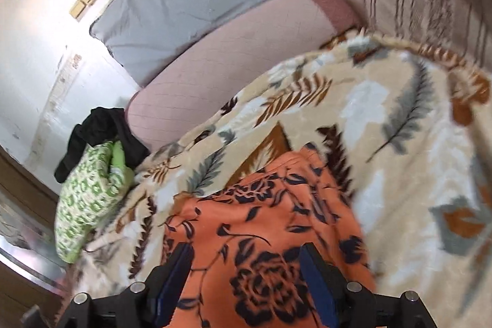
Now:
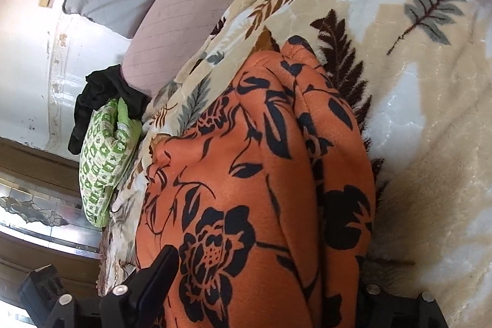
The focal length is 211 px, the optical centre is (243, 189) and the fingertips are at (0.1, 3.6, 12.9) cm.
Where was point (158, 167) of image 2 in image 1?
[184, 219]
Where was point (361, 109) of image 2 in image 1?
[348, 195]
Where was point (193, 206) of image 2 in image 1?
[247, 250]
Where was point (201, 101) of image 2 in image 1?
[213, 171]
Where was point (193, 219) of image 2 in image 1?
[248, 259]
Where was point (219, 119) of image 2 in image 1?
[263, 195]
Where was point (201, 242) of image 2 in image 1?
[259, 273]
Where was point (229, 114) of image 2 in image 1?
[277, 194]
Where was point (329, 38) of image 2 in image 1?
[331, 146]
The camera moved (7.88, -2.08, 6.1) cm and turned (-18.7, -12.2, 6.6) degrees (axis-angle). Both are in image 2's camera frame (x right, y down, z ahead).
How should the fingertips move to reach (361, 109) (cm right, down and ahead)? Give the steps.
In image 1: (348, 195)
Lens distortion: large, but it has little effect on this depth
Corrected for the turn = (348, 195) rotated by (18.7, 12.2, -6.6) degrees = (417, 101)
Shift in x = 417 - 361 = 56 px
Pixels from centre = 417 - 243 = 174 px
Depth = (focal length * move right - pixels from centre * move ahead) / shift = (211 * 7.88 - 174 * 6.1) / 56 = (1662.68 - 1061.4) / 56 = 601.28 / 56 = 10.7 cm
Right of the camera ≈ 7.1 cm
Down from the camera ≈ -4.9 cm
Offset = (right, down, depth) - fingertips = (7.1, -4.9, 10.7) - (0.1, 3.6, 12.9) = (7.0, -8.5, -2.2) cm
Between the fingers? no
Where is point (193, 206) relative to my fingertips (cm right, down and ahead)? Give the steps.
In image 1: (247, 250)
Lens distortion: small
Corrected for the turn = (247, 250) rotated by (18.7, 12.2, -6.6) degrees = (295, 177)
Shift in x = 295 - 193 = 102 px
Pixels from centre = 295 - 243 = 52 px
Depth = (focal length * move right - pixels from centre * move ahead) / shift = (211 * 7.88 - 52 * 6.1) / 102 = (1662.68 - 317.2) / 102 = 1345.48 / 102 = 13.2 cm
Right of the camera = (x - centre x) * depth / focal length = (193 - 243) * 13.2 / 211 = -3.1 cm
Down from the camera = (y - centre y) * depth / focal length = (206 - 189) * 13.2 / 211 = 1.1 cm
Offset = (right, down, depth) - fingertips = (-3.1, 1.1, 13.2) - (0.1, 3.6, 12.9) = (-3.2, -2.5, 0.3) cm
Between the fingers? no
